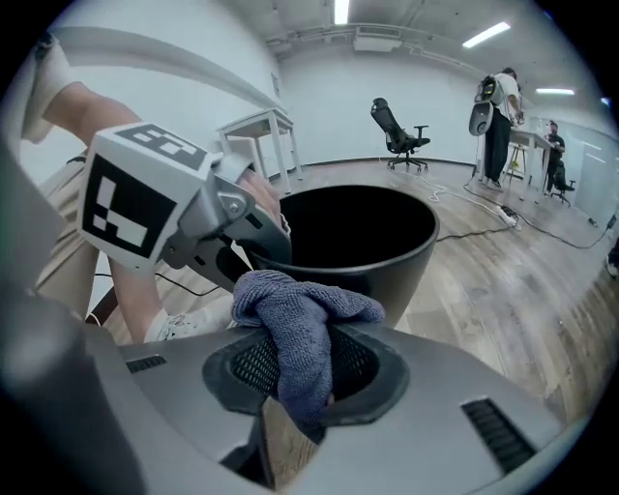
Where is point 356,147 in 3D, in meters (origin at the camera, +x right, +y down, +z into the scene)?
(1.206, -2.421, 3.106)

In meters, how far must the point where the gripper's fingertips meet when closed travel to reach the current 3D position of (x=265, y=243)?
0.065

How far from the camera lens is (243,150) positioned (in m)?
1.575

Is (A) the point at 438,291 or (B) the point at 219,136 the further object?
(B) the point at 219,136

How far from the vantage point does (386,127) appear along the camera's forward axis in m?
1.592

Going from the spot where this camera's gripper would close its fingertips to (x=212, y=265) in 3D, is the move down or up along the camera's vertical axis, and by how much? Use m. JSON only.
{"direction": "up", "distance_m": 0.035}

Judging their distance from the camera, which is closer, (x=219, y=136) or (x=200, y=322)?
(x=200, y=322)

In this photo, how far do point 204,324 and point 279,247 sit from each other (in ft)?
0.973

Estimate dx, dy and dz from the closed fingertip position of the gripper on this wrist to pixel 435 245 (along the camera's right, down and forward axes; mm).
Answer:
(469, -54, 320)

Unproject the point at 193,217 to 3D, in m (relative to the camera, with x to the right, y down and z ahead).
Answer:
(-0.065, -0.016, 0.071)

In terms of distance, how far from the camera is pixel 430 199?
0.781 m

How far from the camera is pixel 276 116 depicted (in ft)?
3.337

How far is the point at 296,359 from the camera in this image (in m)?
0.070

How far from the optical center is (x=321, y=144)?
3.169 m

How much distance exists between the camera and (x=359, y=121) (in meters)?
2.733

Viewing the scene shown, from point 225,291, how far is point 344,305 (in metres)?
0.457

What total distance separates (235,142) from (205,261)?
194.5 centimetres

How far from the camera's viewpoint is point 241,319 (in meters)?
0.079

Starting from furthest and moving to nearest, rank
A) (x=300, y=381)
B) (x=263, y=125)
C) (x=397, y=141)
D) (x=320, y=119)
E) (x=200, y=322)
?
1. (x=320, y=119)
2. (x=397, y=141)
3. (x=263, y=125)
4. (x=200, y=322)
5. (x=300, y=381)

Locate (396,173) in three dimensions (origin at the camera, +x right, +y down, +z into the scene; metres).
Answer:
(1.162, -0.945, 1.631)

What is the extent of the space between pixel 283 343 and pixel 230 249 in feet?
0.297

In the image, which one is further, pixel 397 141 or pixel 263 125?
pixel 397 141

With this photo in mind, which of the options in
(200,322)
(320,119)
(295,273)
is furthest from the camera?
(320,119)

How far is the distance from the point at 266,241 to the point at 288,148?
3.460 m

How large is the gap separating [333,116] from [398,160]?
1983 millimetres

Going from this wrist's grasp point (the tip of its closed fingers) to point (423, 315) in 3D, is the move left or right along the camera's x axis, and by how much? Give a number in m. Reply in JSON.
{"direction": "right", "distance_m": 0.262}

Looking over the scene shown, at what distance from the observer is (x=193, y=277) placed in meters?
0.508
